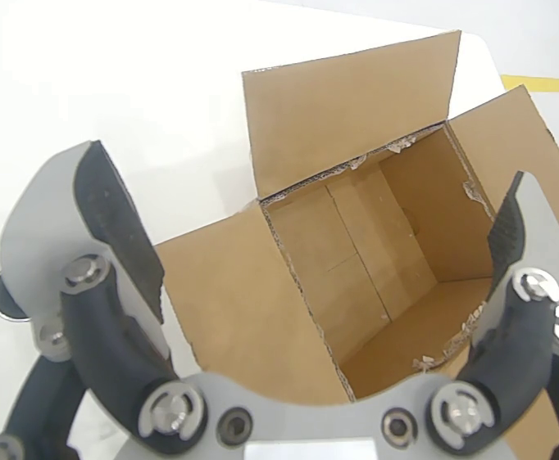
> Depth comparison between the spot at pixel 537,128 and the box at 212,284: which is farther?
The spot at pixel 537,128 lies farther out.
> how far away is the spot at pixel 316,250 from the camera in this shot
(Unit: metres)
Estimated at 0.547 m.
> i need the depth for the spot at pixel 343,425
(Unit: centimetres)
Approximately 6.7 cm.
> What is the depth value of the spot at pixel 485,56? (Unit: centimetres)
Looks like 84.1 cm.
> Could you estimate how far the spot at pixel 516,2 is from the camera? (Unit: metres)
Its depth is about 2.293 m.
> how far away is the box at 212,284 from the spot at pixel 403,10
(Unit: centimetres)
approx 193.7 cm
